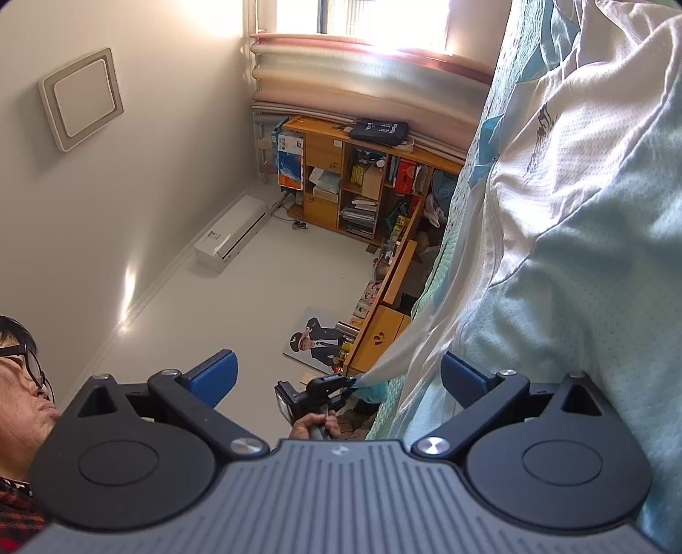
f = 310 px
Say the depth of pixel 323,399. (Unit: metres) 0.611 metres
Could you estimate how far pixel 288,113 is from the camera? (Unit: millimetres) 2579 millimetres
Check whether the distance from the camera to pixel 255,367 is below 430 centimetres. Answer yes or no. yes
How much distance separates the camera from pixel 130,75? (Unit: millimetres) 1365 millimetres
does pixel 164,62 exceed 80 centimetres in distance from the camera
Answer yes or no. yes
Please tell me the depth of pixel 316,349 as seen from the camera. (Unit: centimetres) 221.9 centimetres
